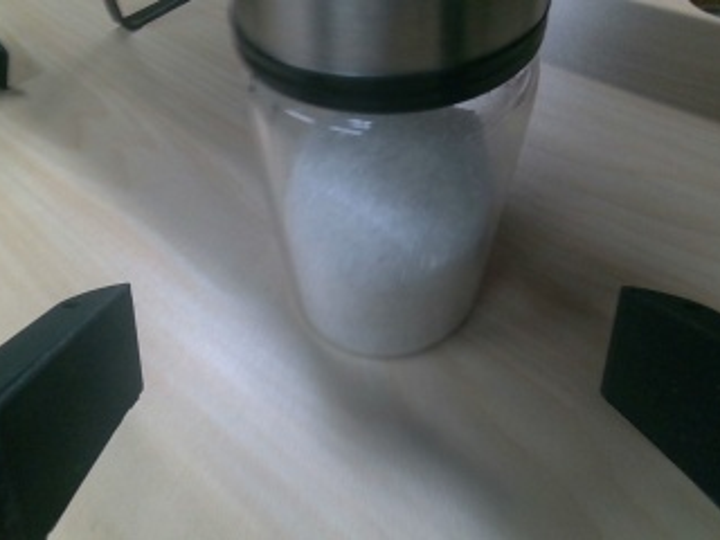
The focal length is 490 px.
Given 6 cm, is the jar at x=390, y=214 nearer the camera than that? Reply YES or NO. NO
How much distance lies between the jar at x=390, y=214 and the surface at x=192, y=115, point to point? 15 cm
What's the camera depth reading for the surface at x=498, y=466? 12 cm
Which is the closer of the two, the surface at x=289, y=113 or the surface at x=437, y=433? the surface at x=289, y=113
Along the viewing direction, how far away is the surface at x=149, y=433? 12 cm
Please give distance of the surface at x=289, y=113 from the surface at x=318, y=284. 5 cm
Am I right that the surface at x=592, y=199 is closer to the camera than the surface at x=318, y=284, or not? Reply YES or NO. NO
